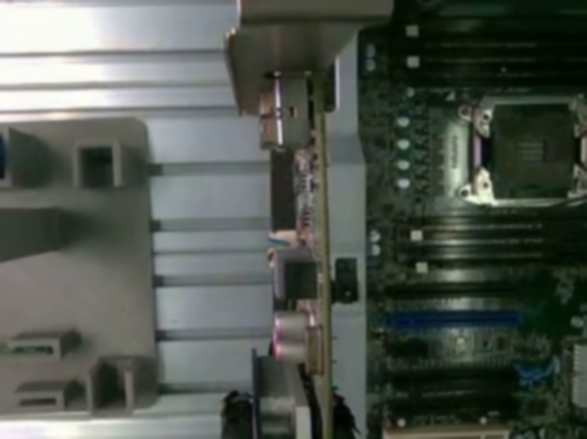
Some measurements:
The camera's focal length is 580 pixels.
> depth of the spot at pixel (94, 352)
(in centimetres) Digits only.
40.0
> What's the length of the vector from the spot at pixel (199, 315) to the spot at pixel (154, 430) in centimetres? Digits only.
9.2
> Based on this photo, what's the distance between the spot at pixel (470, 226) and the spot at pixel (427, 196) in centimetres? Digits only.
3.7
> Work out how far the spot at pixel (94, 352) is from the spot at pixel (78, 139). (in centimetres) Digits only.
15.2
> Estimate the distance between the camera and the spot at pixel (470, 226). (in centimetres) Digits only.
40.5
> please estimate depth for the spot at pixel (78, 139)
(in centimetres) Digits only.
39.7
